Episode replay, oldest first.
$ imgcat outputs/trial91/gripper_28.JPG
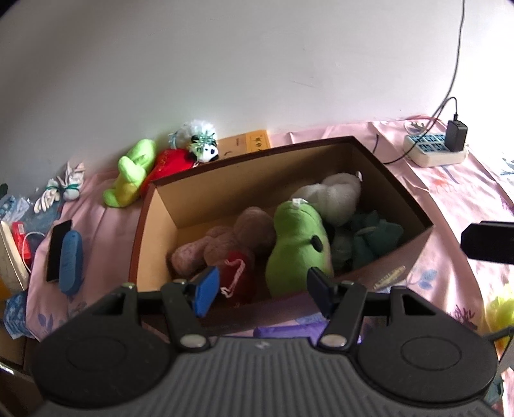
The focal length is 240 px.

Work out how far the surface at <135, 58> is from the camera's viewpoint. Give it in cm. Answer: around 40.4 centimeters
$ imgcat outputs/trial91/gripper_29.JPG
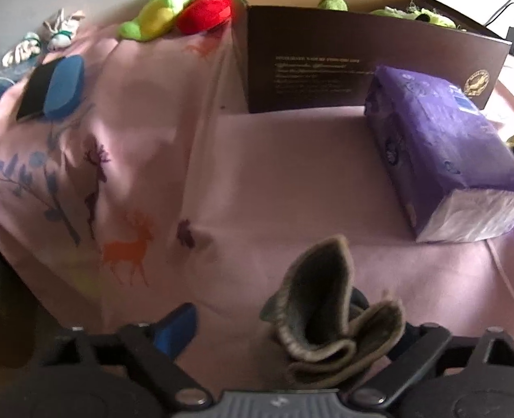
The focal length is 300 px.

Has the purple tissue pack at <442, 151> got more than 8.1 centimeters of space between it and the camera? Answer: yes
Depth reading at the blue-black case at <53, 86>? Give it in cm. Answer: around 35.2 centimeters
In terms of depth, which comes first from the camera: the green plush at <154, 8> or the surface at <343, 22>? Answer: the surface at <343, 22>
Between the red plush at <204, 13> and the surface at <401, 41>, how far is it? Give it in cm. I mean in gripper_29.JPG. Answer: around 36.7 centimeters
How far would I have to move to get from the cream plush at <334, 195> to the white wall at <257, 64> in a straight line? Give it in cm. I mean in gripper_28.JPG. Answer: around 37.6 centimeters
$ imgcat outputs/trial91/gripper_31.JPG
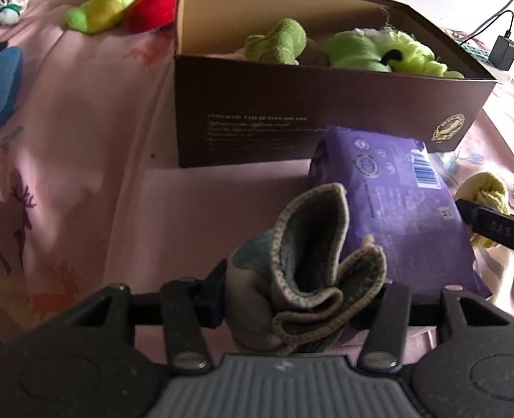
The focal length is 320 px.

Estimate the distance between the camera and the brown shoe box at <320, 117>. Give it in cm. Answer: around 23.9 centimeters
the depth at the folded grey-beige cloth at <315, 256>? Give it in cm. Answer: around 11.0 centimeters
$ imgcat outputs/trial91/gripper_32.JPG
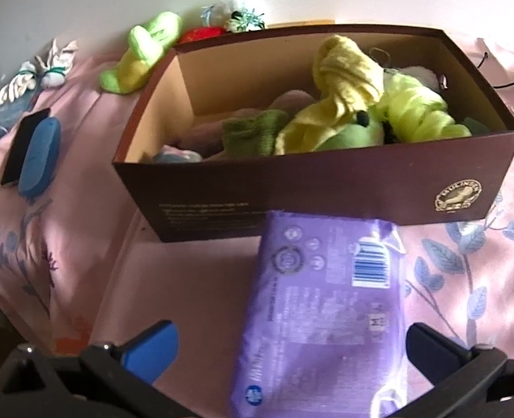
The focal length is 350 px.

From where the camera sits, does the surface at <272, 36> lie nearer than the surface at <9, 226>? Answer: yes
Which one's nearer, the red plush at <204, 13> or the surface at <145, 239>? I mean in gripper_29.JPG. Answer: the surface at <145, 239>
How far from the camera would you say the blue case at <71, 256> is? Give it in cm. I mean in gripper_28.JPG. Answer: around 36.4 centimeters
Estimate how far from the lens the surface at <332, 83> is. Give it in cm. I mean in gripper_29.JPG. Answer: around 26.5 centimeters
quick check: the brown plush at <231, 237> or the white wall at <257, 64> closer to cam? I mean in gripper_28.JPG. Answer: the brown plush
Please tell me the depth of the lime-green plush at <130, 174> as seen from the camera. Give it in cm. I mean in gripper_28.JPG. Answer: around 43.5 centimeters
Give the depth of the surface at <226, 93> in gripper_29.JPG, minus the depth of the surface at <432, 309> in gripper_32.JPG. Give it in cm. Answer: 7.1 centimeters
